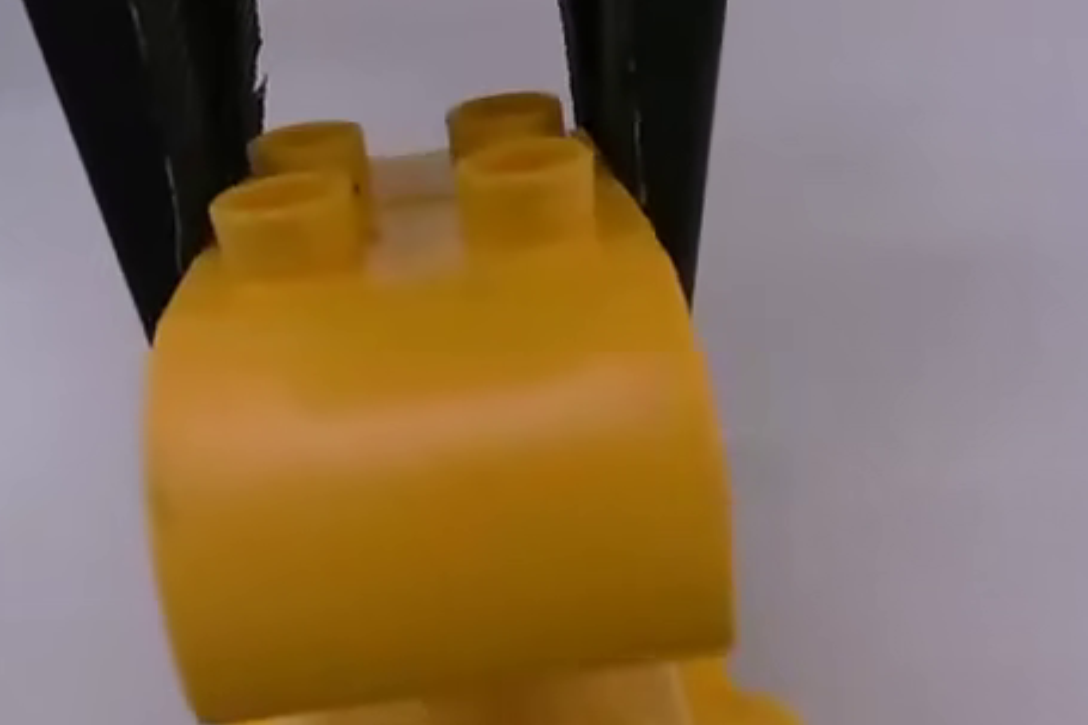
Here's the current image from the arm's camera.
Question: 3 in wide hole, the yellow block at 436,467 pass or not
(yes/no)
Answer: Yes

